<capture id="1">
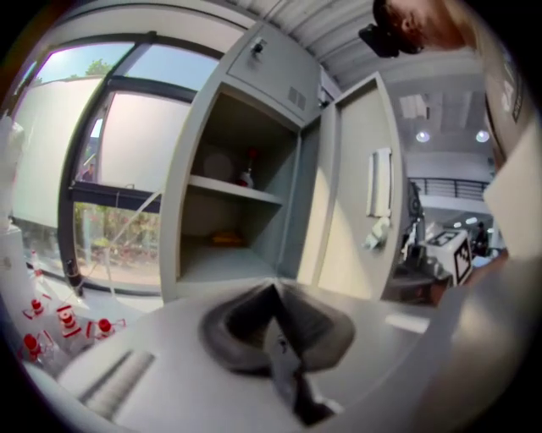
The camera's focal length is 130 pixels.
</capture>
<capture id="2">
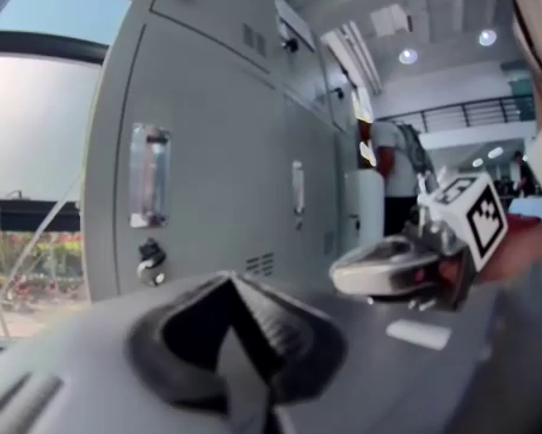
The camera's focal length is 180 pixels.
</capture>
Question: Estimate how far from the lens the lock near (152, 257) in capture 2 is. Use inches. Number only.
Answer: 5.6

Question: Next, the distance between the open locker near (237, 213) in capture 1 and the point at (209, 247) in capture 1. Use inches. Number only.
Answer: 9.5

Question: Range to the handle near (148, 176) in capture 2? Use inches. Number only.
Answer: 6.0

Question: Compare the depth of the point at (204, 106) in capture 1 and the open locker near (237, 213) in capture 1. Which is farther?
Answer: open locker near (237, 213) in capture 1

